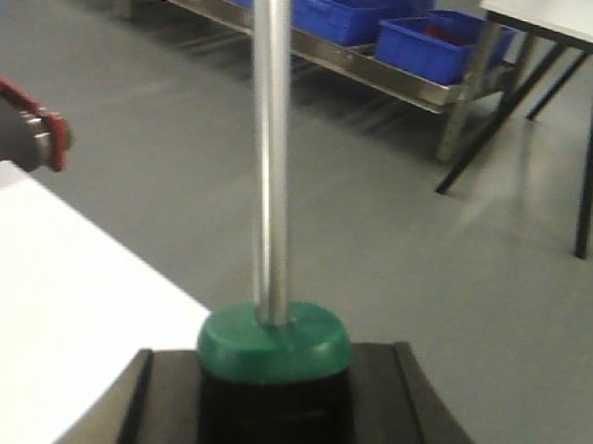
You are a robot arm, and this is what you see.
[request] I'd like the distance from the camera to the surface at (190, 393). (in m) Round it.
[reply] 0.1m
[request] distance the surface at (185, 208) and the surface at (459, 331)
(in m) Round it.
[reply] 1.0m
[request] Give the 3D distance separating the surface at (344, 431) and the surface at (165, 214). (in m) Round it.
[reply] 2.1m
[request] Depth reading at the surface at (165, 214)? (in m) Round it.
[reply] 2.1m
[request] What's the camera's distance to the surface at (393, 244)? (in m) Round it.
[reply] 2.2m
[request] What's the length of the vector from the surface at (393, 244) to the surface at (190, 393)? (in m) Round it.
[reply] 2.1m
